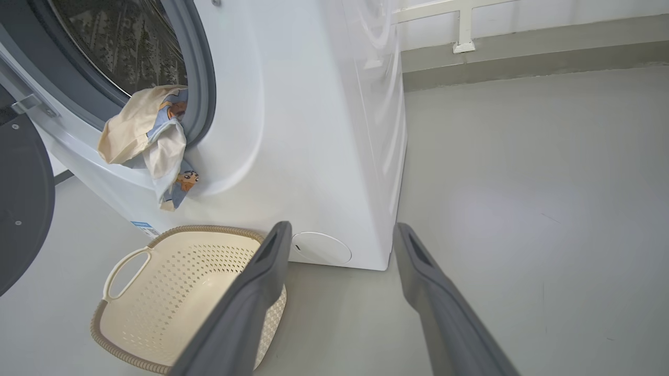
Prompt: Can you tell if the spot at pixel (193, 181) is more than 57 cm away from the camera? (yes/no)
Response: no

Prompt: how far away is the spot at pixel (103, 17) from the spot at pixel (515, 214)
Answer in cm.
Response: approx. 80.6 cm

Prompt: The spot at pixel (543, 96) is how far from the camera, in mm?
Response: approx. 703 mm

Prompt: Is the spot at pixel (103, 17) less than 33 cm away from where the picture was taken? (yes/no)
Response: no

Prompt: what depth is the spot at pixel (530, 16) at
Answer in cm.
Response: approx. 84.2 cm

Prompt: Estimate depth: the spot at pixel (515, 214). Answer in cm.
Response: approx. 46.7 cm

